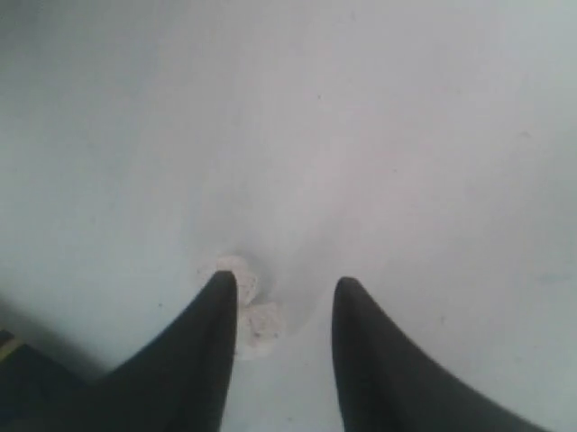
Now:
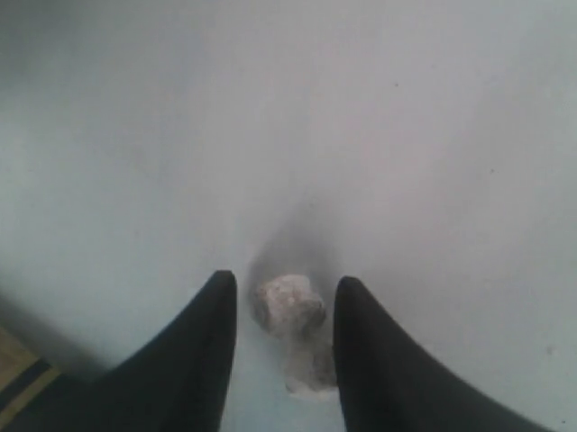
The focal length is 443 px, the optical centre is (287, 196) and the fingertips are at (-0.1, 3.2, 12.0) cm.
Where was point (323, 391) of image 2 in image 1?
[260, 346]
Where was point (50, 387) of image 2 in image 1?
[14, 354]
